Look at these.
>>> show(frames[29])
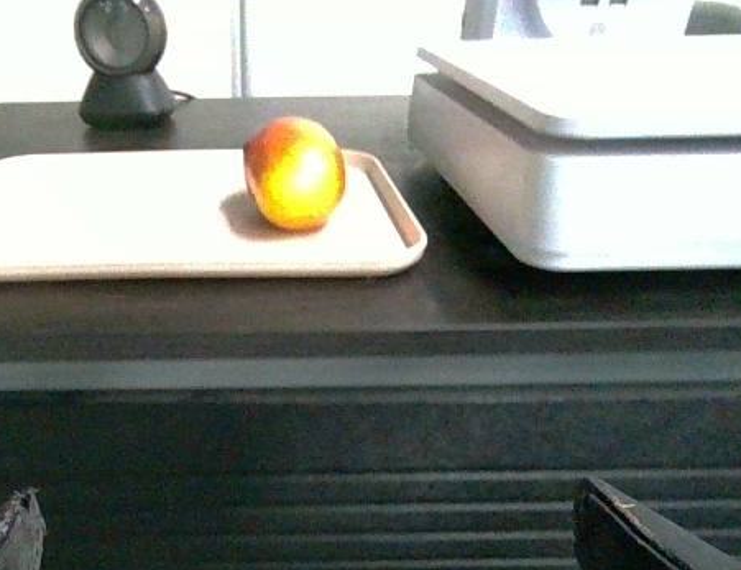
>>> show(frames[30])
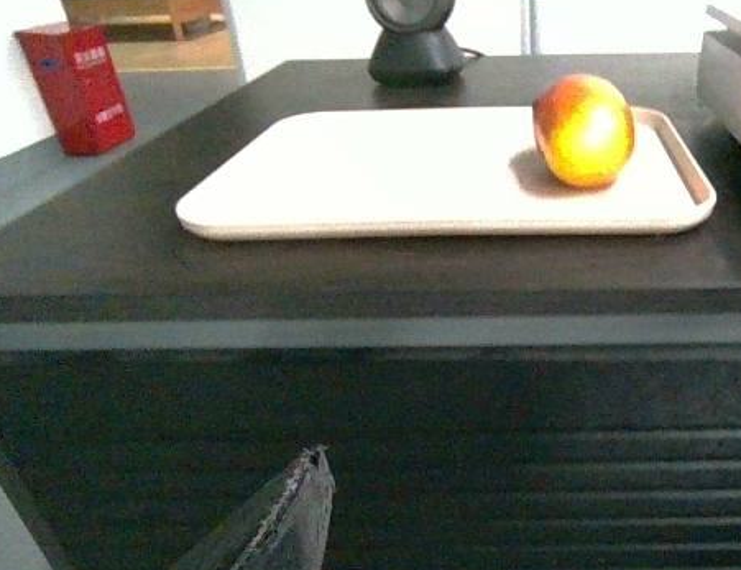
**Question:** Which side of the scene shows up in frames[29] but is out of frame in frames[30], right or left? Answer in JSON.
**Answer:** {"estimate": "right"}

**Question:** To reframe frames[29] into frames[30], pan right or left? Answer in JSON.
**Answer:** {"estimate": "left"}

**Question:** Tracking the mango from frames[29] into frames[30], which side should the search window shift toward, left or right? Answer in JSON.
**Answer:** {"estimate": "right"}

